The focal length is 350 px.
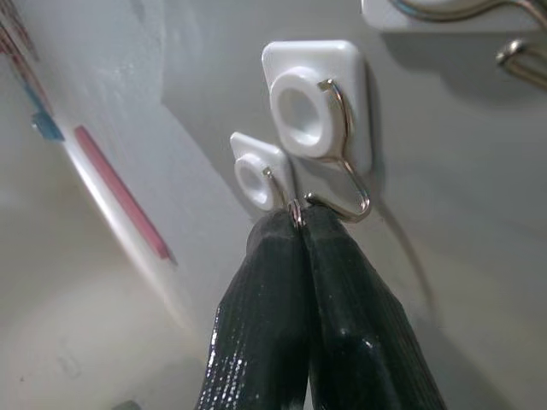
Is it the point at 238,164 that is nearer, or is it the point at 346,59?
the point at 346,59

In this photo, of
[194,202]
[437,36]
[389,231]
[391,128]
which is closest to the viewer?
[437,36]

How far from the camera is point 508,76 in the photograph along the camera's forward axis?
0.062 m

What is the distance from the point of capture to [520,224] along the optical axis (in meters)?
0.077

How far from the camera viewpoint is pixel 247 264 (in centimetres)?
7.0

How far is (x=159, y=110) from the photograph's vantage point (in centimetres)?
24.3

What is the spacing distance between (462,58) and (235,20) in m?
0.083

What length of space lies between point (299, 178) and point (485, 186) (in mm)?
76

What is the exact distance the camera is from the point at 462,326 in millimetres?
111

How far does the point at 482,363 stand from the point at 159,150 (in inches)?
10.25

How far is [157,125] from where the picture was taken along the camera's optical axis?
0.262 m

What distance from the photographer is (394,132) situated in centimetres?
9.2

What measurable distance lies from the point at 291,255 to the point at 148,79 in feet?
0.663

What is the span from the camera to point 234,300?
0.208 feet

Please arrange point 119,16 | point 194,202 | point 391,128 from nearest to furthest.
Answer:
point 391,128 → point 119,16 → point 194,202

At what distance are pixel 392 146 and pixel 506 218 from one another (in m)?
0.032

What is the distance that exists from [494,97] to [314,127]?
0.051 meters

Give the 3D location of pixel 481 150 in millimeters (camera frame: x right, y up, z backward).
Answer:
(45, 10, -75)

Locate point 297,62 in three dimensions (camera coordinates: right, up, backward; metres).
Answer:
(0.007, 0.040, -0.102)

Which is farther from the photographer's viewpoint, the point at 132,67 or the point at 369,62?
the point at 132,67

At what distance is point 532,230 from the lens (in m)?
0.075

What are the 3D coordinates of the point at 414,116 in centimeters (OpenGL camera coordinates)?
(3.5, 2.0, -8.4)

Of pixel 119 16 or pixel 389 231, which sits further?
pixel 119 16
